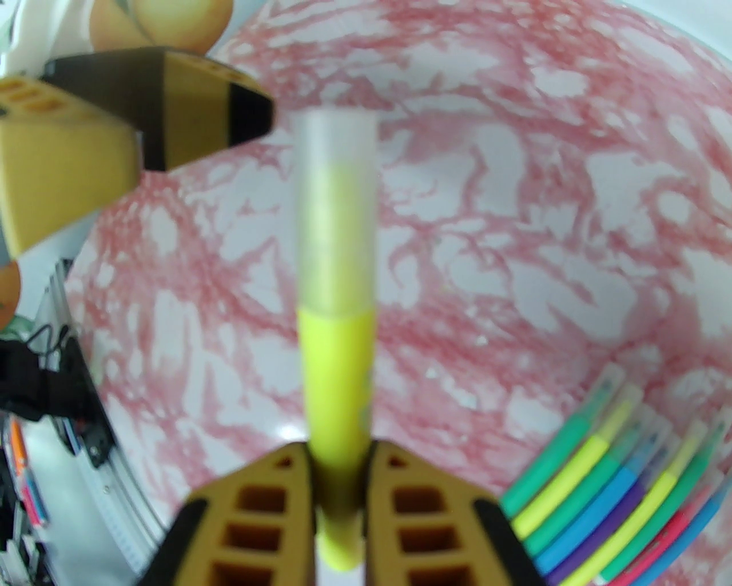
To grasp the yellow marker near [336, 141], the gripper must open about 1.4cm.
From the camera's viewpoint, the farther of the yellow marker near [336, 141] and the blue pen near [580, 526] is the blue pen.
